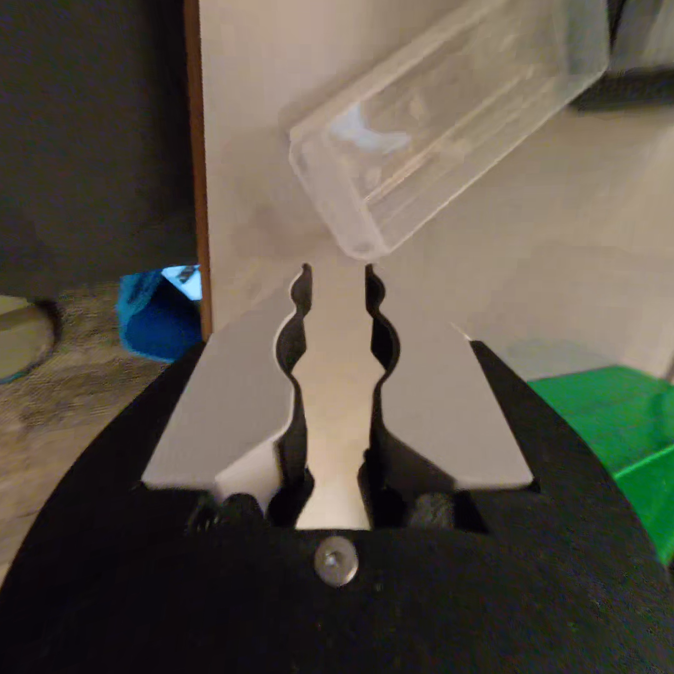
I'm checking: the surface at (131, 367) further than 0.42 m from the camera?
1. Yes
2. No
1
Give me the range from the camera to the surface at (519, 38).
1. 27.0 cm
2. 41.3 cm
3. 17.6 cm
3
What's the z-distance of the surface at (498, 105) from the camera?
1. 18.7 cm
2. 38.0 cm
1
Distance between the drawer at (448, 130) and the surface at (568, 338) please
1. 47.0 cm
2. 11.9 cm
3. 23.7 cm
3
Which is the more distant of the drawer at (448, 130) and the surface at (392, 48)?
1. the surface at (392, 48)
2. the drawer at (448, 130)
2
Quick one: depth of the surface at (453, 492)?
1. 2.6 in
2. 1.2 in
1
